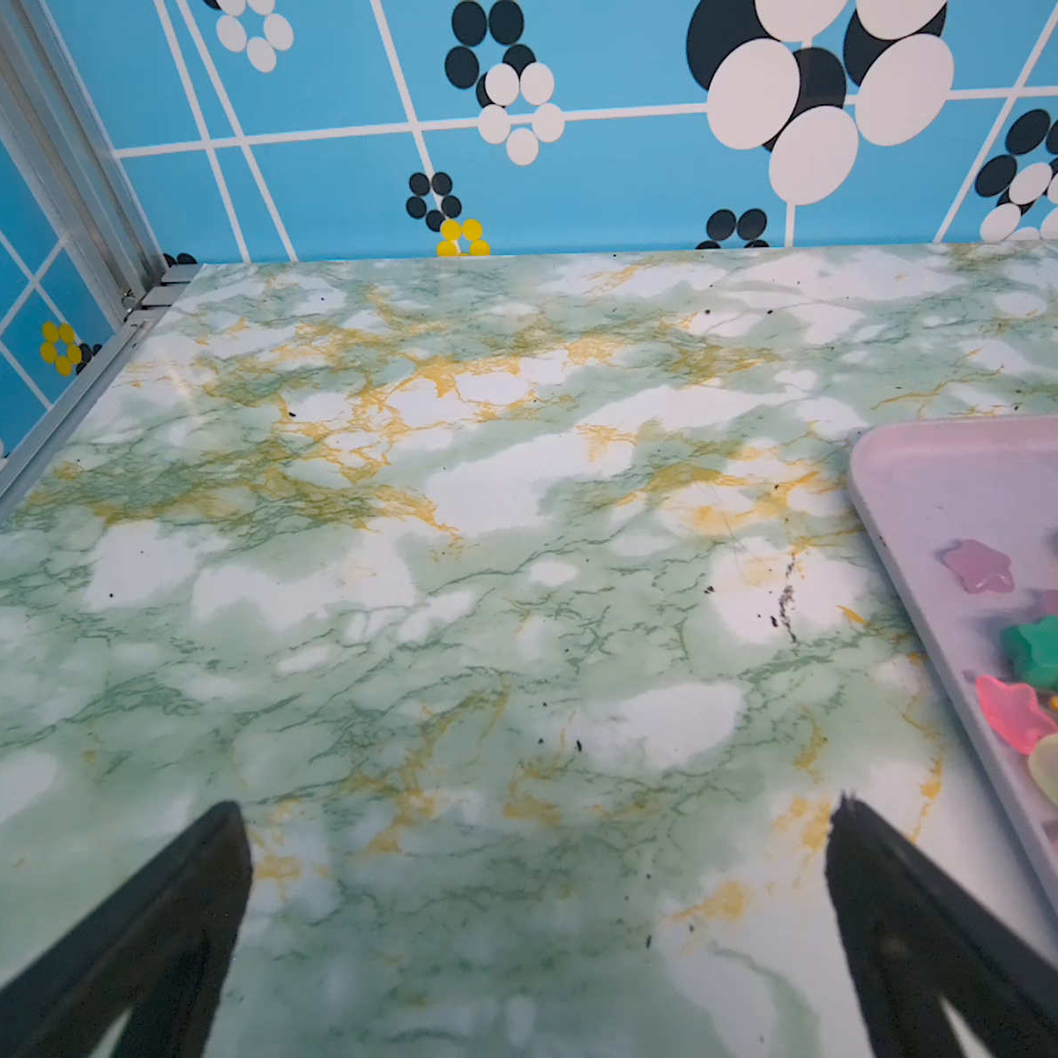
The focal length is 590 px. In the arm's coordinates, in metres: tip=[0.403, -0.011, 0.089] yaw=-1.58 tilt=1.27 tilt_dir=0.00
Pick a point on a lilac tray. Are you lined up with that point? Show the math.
Lilac tray: pixel (999, 482)
Where the gripper would land if it went straight down: (535, 946)
Offset right in the image: about 0.194 m
Offset up in the image: about 0.145 m
Image right, in the arm's axes = (cos(yaw), sin(yaw)) = (cos(-1.58), sin(-1.58)) = (-0.009, -1.000)
Image up, in the arm's axes = (-sin(yaw), cos(yaw)) = (1.000, -0.009)
Move = offset right * image right + offset up * image up = 0.194 * (-0.009, -1.000) + 0.145 * (1.000, -0.009) = (0.143, -0.195) m
New position = tip + move = (0.403, -0.011) + (0.143, -0.195) = (0.546, -0.206) m
Length of the move = sqrt(0.143^2 + (-0.195)^2) = 0.242 m
Lined up (within 0.02 m)? 0.242 >= 0.02, so no
